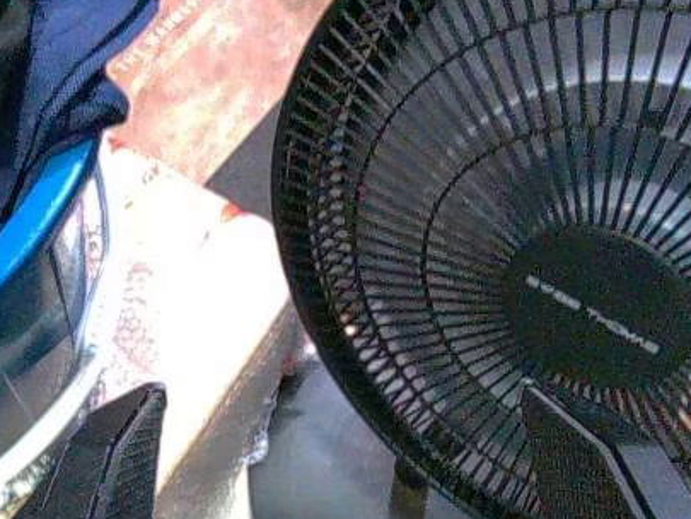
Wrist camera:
(1) Checking: how far is the spot at pixel (514, 383) from my camera right now?
Solution: Roughly 343 millimeters
(2) Checking: how far is the spot at pixel (294, 256) from my camera right now?
Solution: Roughly 355 millimeters
(3) Checking: how far is the spot at pixel (654, 260) from my camera right now?
Solution: Roughly 272 millimeters
(4) Checking: how far is the spot at pixel (543, 40) from my camera right now?
Solution: Roughly 264 millimeters
(5) Checking: how far is the spot at pixel (574, 40) from my camera right now?
Solution: Roughly 258 millimeters
(6) Checking: how far is the spot at pixel (277, 337) from my camera right now?
Solution: Roughly 527 millimeters
